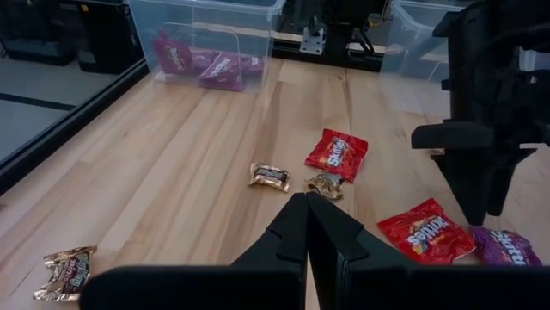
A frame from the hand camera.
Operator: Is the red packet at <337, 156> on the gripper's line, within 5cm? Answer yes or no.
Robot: No
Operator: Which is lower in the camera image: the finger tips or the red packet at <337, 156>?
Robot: The finger tips
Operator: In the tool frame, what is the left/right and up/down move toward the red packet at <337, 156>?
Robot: Right 7.1cm / down 7.2cm
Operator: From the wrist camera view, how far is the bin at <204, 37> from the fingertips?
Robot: 42.3cm
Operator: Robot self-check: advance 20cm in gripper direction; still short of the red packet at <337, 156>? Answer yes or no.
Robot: Yes
